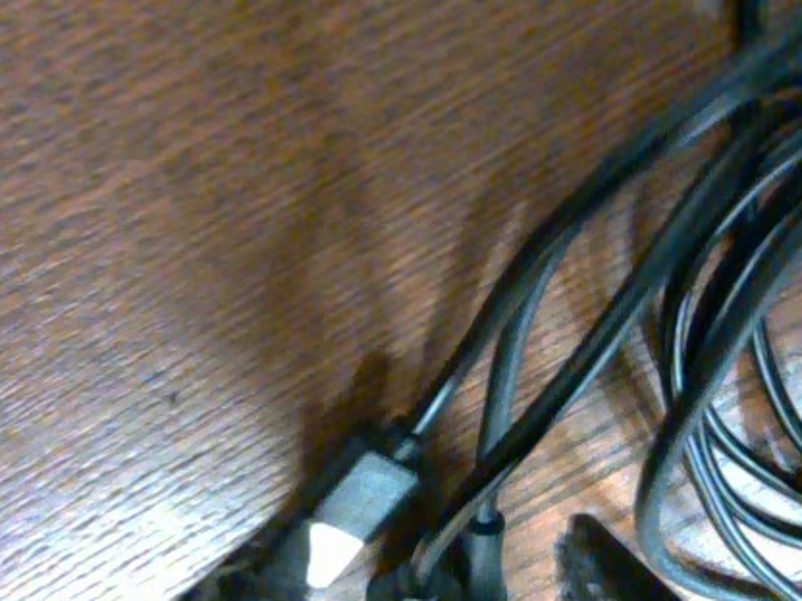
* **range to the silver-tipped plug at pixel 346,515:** 97 mm
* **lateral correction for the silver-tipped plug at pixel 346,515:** left
